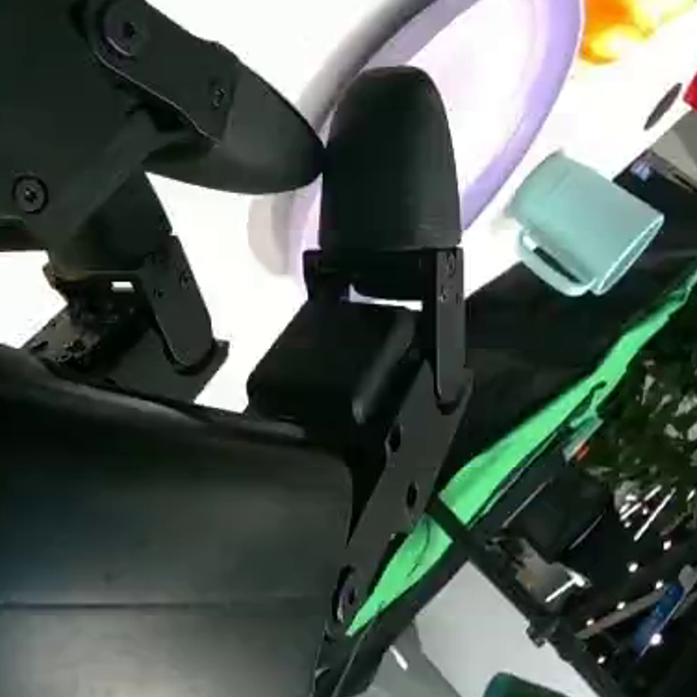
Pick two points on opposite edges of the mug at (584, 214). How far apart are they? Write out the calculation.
Physical size ~ 9.3 cm
Endpoints: (542, 279), (607, 180)
Size in the image = sqrt((607 - 542)**2 + (279 - 180)**2) = 118 px
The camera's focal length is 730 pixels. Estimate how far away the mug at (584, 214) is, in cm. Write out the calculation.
Depth = focal length * physical size / size in the image = 730 * 9.3 / 118 = 57.5 cm
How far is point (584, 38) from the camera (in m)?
0.42
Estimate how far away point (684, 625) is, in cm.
512.5
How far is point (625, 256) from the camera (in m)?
0.58
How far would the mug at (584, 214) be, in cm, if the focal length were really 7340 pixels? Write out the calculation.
Depth = focal length * physical size / size in the image = 7340 * 9.3 / 118 = 578.5 cm
